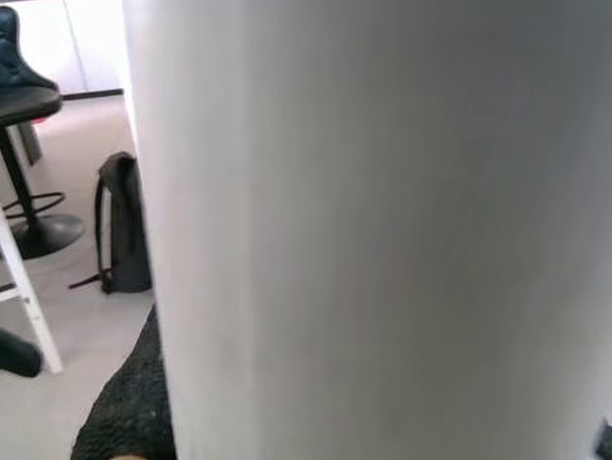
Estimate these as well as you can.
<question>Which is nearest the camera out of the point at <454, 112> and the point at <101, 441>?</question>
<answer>the point at <454, 112></answer>
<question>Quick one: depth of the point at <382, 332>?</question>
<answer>around 5cm</answer>
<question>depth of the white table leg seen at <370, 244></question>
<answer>around 4cm</answer>
